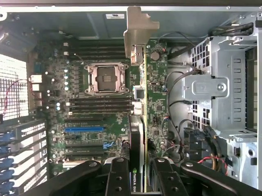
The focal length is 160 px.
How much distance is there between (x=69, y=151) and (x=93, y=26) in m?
0.284

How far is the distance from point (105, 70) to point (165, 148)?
0.764 ft

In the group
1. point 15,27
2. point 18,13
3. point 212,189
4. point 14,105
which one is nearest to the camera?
point 212,189

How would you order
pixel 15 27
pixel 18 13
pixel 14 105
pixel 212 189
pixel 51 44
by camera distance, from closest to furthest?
pixel 212 189 < pixel 18 13 < pixel 15 27 < pixel 14 105 < pixel 51 44

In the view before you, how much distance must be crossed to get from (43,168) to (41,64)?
235mm

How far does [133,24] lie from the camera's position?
0.125 m

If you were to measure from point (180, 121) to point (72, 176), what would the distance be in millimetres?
351

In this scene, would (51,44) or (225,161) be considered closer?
(225,161)

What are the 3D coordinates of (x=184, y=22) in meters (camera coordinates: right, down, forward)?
(0.097, -0.141, 0.289)

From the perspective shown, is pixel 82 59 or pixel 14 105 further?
pixel 82 59

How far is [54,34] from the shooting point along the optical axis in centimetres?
33.4

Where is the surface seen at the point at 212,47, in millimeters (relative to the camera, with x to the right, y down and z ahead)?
(156, -100, 305)

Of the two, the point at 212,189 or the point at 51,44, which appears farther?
the point at 51,44

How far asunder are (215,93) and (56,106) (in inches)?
13.44

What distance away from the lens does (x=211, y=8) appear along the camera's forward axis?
23.4 centimetres

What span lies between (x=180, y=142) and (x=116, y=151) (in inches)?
5.90

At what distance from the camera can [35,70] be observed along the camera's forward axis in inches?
14.20

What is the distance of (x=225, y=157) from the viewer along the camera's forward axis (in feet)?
1.006

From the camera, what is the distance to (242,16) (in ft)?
0.877

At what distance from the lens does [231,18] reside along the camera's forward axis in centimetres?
27.6

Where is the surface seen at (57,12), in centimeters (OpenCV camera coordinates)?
(-11.2, -13.4, 24.5)

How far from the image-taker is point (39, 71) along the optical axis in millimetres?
366

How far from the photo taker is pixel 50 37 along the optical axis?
0.349m
